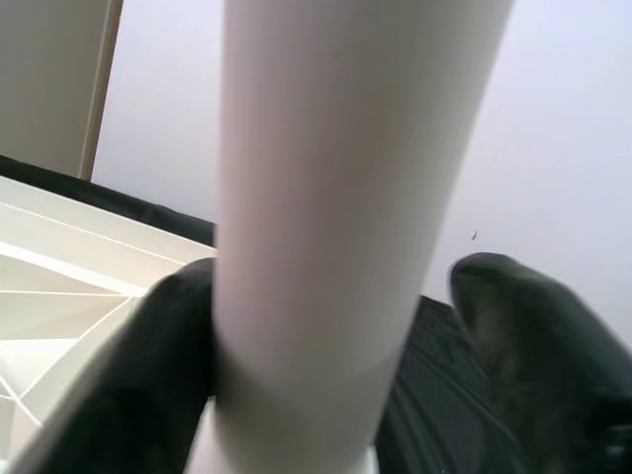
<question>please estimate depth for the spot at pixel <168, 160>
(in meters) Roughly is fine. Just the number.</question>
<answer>0.57</answer>
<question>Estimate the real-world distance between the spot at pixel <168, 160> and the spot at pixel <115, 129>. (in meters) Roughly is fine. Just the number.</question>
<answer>0.09</answer>
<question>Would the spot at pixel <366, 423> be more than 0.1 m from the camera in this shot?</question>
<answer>No.</answer>
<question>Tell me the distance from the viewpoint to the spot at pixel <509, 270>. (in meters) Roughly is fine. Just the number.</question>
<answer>0.08</answer>
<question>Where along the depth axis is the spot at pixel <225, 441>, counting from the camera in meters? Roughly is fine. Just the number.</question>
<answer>0.08</answer>
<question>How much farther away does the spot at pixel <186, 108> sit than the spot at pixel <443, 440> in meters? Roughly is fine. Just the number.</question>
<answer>0.25</answer>
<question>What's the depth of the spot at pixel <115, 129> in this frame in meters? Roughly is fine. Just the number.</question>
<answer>0.56</answer>
